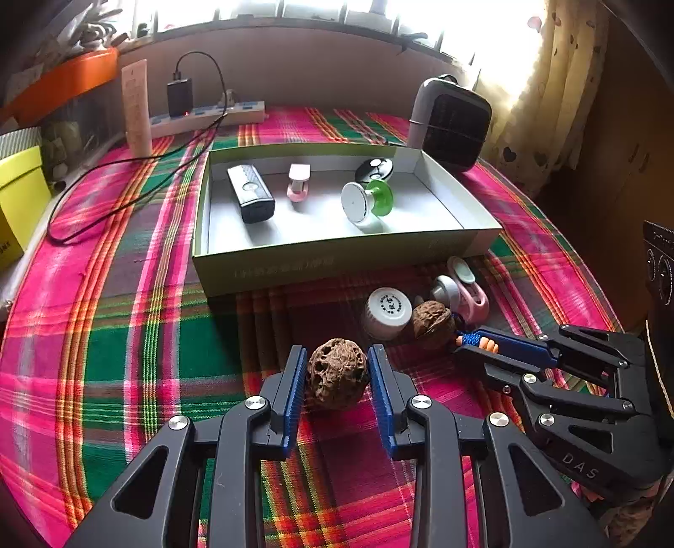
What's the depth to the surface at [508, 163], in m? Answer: 0.615
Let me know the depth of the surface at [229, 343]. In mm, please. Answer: 133
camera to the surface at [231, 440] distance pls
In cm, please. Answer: 6.0
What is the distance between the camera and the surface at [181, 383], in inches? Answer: 4.5
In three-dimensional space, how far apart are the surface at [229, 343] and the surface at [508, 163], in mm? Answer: 872
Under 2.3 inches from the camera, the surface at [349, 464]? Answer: No
